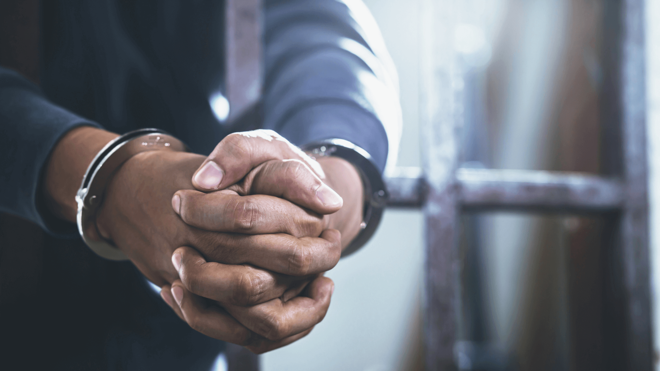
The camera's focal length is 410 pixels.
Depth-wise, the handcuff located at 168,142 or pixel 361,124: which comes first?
Of the handcuff located at 168,142 and pixel 361,124, the shallower in depth is the handcuff located at 168,142.
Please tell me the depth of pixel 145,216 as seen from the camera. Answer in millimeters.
From the viewpoint of this photo, pixel 145,216 is 227 mm away.
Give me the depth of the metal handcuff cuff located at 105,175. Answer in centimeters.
From the lens, the metal handcuff cuff located at 105,175 is about 23.3 cm away.
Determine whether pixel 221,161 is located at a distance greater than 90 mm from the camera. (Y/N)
Y
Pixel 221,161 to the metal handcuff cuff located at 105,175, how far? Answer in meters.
The vector from pixel 221,161 to the metal handcuff cuff located at 105,175 has a length of 0.072 m.
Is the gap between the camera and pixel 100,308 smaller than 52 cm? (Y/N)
Y
